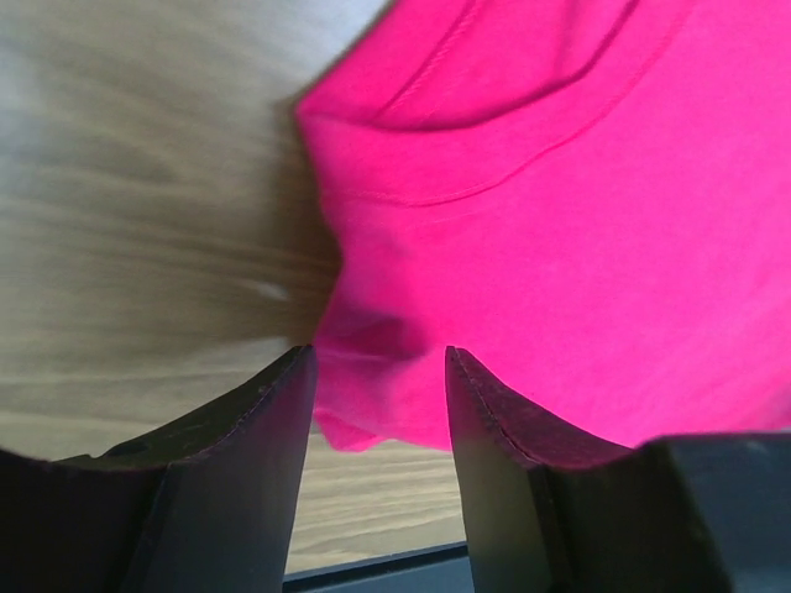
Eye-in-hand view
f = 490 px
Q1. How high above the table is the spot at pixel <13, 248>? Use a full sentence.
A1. The spot at pixel <13, 248> is 0.0 cm above the table.

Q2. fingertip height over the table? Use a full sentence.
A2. The fingertips are 2.3 cm off the table.

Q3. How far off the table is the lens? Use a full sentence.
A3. The lens's height over the table is 12.6 cm.

